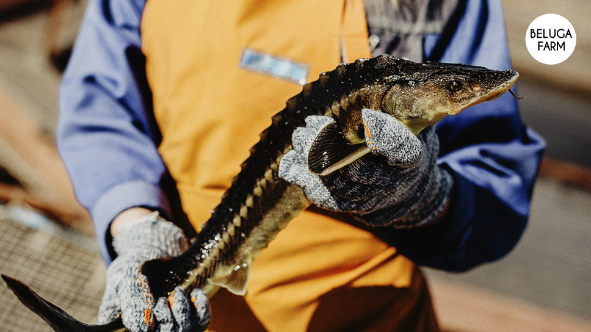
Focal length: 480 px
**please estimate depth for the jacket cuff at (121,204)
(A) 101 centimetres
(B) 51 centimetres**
B

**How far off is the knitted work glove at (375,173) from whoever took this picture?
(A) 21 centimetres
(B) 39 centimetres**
B

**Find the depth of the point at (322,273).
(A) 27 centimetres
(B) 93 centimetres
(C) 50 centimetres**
C

